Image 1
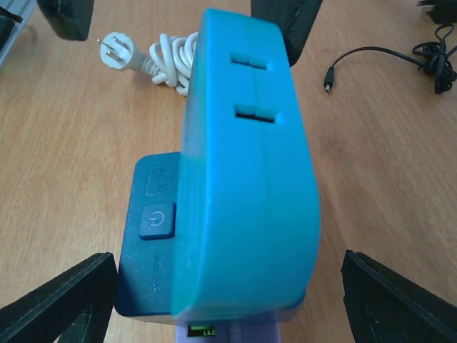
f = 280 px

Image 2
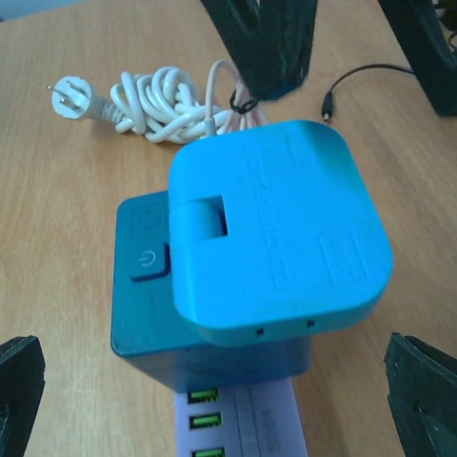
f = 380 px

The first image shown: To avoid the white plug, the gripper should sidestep right.
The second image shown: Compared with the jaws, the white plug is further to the left in the image.
